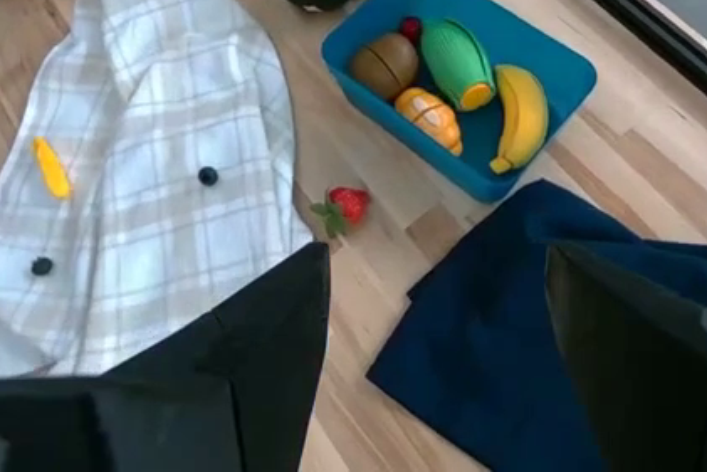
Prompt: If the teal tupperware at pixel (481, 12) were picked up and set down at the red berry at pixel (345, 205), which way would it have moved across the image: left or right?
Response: Left.

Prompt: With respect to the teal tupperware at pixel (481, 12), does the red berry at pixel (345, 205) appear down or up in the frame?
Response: Down.

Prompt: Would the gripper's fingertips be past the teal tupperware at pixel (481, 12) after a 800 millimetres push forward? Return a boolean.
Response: True

